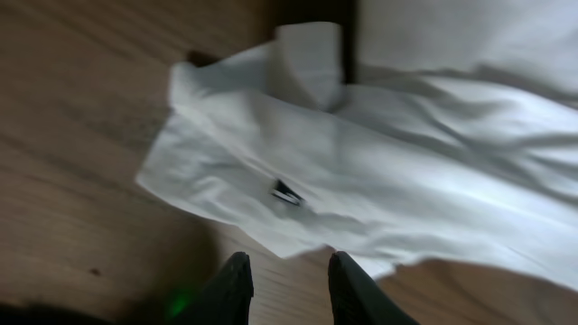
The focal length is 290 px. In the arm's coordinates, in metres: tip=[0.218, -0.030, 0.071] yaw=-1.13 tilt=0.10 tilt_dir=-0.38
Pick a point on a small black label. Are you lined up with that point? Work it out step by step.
Small black label: pixel (282, 192)
Spot straight below the gripper: (280, 176)
Error right in the image ≈ 0.002 m
Error up in the image ≈ -0.013 m
Image right, in the arm's axes = (cos(yaw), sin(yaw)) = (cos(-1.13), sin(-1.13)) = (0.427, -0.904)
Image up, in the arm's axes = (-sin(yaw), cos(yaw)) = (0.904, 0.427)
Move = error right · image right + error up · image up = 0.002 · (0.427, -0.904) + (-0.013) · (0.904, 0.427) = (-0.011, -0.007) m
Target = tip + move = (0.218, -0.030) + (-0.011, -0.007) = (0.207, -0.037) m
Length of the move = √((-0.011)² + (-0.007)²) = 0.013 m
Lined up (within 0.02 m)? 0.013 < 0.02, so yes
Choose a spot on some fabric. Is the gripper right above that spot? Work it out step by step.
Fabric: pixel (430, 172)
Spot straight below the gripper: (280, 176)
Error right in the image ≈ 0.083 m
Error up in the image ≈ 0.001 m
Image right, in the arm's axes = (cos(yaw), sin(yaw)) = (cos(-1.13), sin(-1.13)) = (0.427, -0.904)
Image up, in the arm's axes = (-sin(yaw), cos(yaw)) = (0.904, 0.427)
Move = error right · image right + error up · image up = 0.083 · (0.427, -0.904) + 0.001 · (0.904, 0.427) = (0.036, -0.075) m
Target = tip + move = (0.218, -0.030) + (0.036, -0.075) = (0.254, -0.105) m
Length of the move = √(0.036² + (-0.075)²) = 0.083 m
Lined up (within 0.02 m)? 0.083 ≥ 0.02, so no
